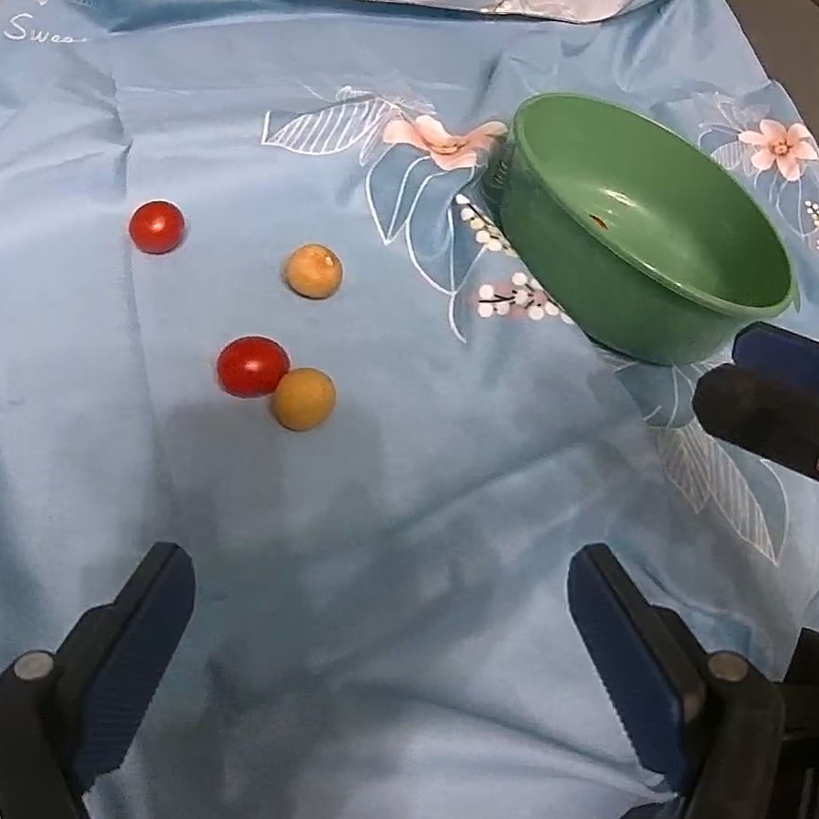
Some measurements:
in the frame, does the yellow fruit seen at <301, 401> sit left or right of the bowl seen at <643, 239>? Left
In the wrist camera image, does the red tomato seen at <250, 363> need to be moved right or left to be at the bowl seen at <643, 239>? Right
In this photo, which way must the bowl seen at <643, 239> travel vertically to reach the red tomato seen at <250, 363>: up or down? Down
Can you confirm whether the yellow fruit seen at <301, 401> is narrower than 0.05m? Yes
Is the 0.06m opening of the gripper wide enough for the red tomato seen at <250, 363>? Yes
